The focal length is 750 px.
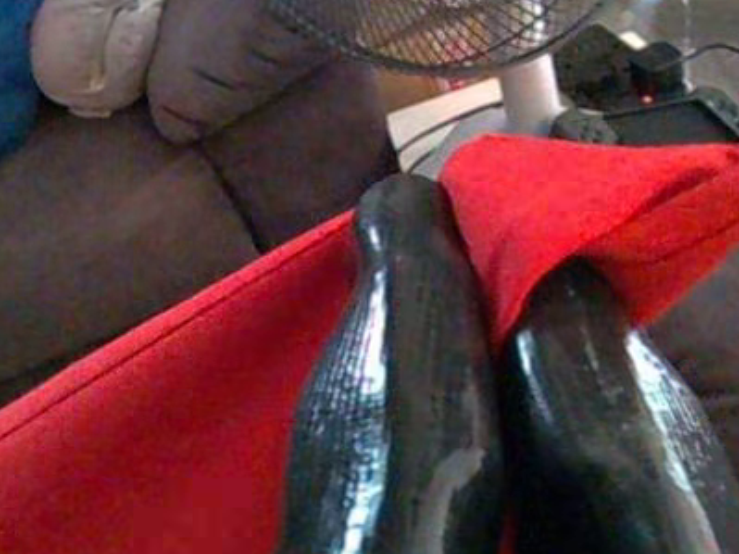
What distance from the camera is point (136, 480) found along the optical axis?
0.328 ft

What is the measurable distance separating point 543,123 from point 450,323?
2.098ft

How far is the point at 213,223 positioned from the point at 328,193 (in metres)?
0.135

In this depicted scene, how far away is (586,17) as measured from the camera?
444 millimetres

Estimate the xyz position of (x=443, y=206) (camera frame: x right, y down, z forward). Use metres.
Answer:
(0.008, -0.008, 0.082)

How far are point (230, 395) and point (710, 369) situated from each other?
0.286m

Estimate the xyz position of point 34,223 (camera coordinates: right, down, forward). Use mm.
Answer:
(-364, -59, 812)

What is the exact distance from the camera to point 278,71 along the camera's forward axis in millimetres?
735

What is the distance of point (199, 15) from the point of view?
75.5cm

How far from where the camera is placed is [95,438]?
0.315 ft

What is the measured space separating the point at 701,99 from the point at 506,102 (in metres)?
0.186

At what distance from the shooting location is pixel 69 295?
33.01 inches

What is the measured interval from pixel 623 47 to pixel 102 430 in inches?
30.55

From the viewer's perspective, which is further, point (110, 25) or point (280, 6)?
point (110, 25)

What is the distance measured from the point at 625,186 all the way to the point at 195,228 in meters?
0.802

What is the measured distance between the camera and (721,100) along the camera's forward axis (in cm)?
68.7

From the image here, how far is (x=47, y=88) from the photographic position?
0.836 meters

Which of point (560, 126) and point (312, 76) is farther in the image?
point (312, 76)

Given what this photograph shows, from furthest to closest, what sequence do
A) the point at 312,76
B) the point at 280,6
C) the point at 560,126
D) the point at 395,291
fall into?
the point at 312,76, the point at 560,126, the point at 280,6, the point at 395,291

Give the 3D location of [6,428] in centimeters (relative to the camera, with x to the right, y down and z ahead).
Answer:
(-4.5, 1.9, 9.6)

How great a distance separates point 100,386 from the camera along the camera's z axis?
0.311ft

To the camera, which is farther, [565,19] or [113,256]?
[113,256]

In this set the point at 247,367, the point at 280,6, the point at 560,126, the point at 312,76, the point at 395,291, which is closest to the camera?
the point at 395,291
